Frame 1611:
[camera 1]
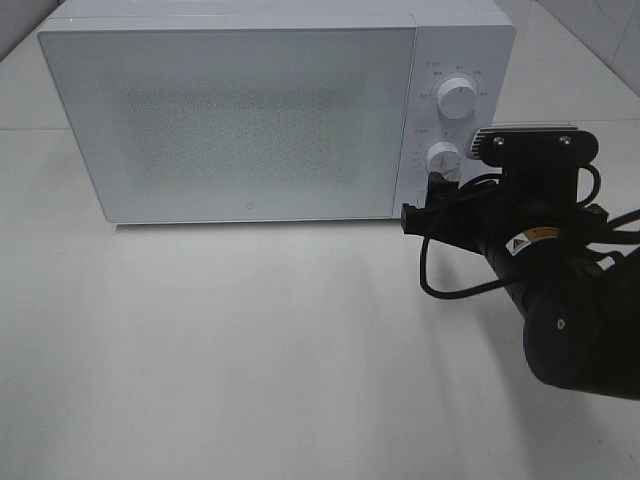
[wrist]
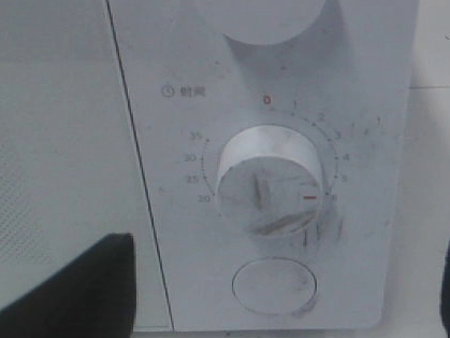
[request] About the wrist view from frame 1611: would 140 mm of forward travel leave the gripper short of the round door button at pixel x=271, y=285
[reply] Nope.
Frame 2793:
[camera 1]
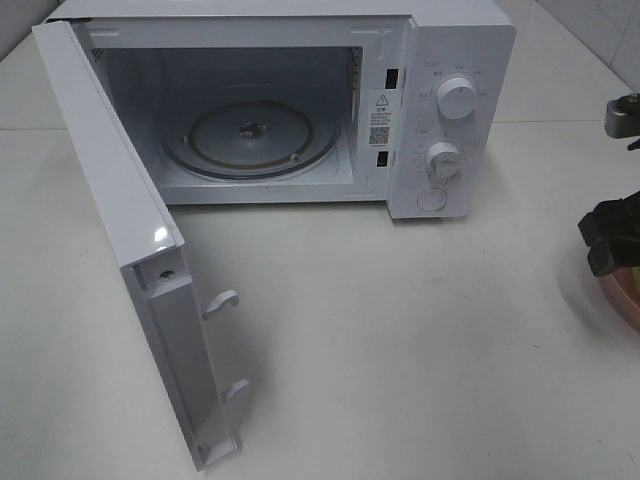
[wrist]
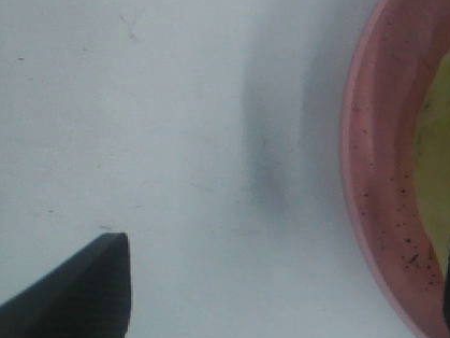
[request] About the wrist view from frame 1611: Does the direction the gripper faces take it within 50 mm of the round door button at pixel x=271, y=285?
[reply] Nope.
